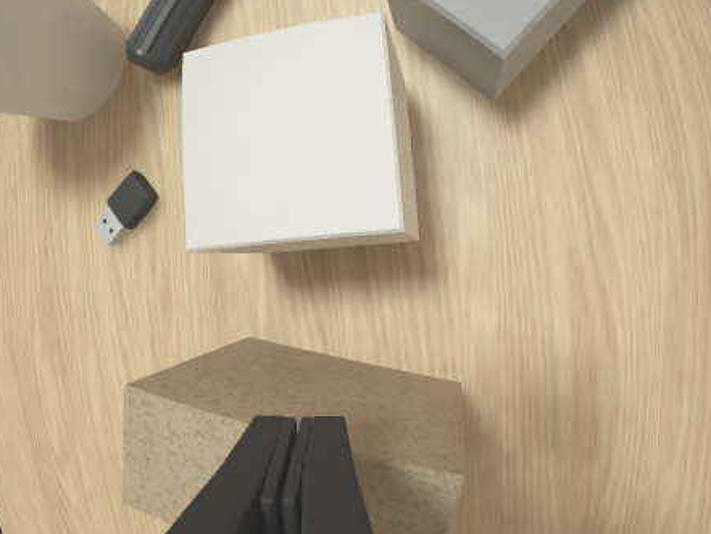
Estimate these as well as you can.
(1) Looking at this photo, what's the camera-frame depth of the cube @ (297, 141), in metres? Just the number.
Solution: 0.109
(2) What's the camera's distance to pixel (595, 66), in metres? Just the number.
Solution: 0.145
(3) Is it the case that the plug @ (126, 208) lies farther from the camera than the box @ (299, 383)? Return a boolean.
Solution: true
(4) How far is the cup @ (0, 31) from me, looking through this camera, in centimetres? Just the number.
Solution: 10.9
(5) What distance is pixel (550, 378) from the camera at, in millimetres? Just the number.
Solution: 150
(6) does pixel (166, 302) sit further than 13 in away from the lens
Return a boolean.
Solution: false
